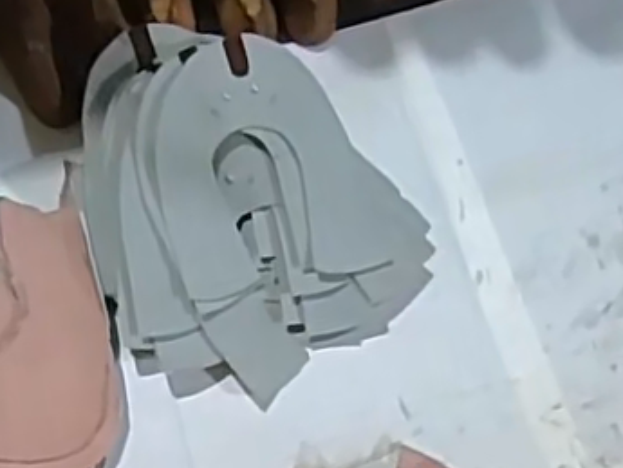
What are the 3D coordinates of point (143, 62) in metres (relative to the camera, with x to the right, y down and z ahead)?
(-0.113, -0.114, 0.677)

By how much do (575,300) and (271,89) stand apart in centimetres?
25.5

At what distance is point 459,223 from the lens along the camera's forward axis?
72.0cm

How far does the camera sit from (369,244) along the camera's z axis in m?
0.67

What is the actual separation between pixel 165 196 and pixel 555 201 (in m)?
0.28

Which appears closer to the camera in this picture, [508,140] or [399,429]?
[399,429]

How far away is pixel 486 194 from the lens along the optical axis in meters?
0.73

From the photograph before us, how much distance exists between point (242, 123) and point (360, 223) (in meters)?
0.10

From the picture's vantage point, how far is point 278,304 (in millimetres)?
669

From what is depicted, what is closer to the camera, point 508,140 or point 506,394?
point 506,394

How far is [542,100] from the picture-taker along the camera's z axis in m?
0.76

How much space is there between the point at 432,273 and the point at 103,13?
0.962 ft

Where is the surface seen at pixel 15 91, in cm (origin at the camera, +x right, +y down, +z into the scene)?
(-22.1, -10.6, 74.9)

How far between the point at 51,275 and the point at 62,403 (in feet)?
0.29

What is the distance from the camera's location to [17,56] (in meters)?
0.72

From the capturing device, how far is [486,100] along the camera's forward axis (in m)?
0.76

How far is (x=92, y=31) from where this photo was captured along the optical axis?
0.71 m

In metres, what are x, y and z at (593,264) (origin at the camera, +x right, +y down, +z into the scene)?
(0.197, 0.022, 0.710)

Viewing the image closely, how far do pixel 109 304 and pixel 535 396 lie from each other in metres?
0.29

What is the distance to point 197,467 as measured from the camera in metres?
0.65
